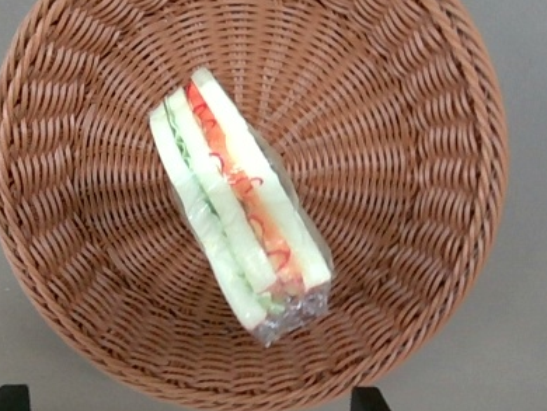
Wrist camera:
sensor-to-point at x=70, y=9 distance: 11.3 in
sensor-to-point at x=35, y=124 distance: 12.1 in
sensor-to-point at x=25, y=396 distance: 5.6 in
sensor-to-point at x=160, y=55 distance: 12.9 in
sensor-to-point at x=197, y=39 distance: 12.9 in
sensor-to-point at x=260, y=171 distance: 10.5 in
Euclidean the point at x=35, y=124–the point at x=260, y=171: 5.6 in
